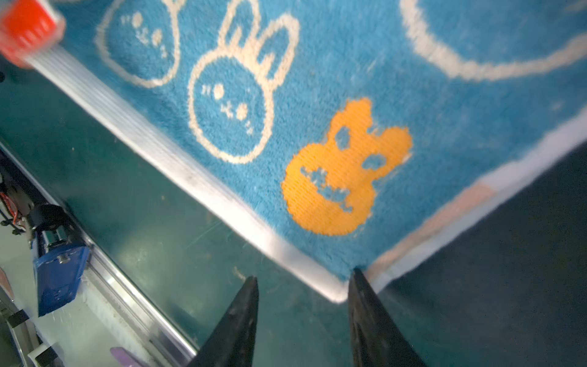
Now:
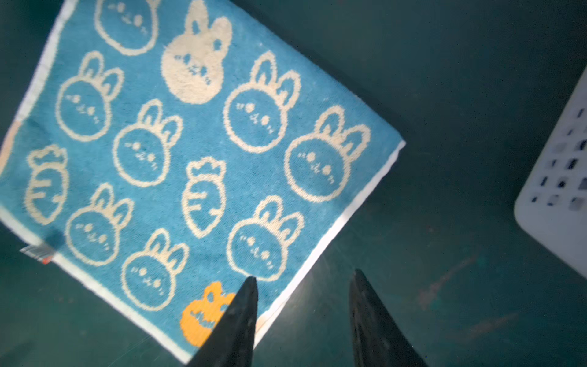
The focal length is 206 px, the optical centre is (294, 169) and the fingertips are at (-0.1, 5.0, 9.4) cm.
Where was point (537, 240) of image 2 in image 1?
out of view
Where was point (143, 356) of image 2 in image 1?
[229, 238]
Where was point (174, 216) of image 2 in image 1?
out of view
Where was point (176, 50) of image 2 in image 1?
out of view
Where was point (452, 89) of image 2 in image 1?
out of view
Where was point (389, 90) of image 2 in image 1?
out of view
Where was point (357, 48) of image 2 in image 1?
out of view
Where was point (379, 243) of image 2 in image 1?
out of view
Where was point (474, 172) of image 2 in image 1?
out of view
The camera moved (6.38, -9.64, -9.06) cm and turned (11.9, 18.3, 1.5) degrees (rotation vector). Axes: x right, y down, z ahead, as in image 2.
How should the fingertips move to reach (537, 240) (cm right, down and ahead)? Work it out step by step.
Same point in image 1: out of view, so can't triangulate
Depth by eye: about 13.7 cm
Right of the camera: about 16.2 cm
Down from the camera: about 4.5 cm
Offset = (right, down, depth) - fingertips = (16.2, 4.5, 13.7) - (-0.1, 5.0, 9.4) = (16.3, -0.5, 4.3) cm
Between the fingers? no
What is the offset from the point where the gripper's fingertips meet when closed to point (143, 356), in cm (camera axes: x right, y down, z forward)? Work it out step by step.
Same point in image 1: (229, 238)
Lens distortion: small, but non-square pixels can throw off triangulation
Depth by eye: about 18.9 cm
Right of the camera: about -13.9 cm
Down from the camera: about 16.1 cm
Offset = (right, down, depth) - fingertips = (-13.9, 16.1, 18.9) - (-0.1, 5.0, 9.4) = (-13.8, 11.1, 9.5) cm
Between the fingers? no
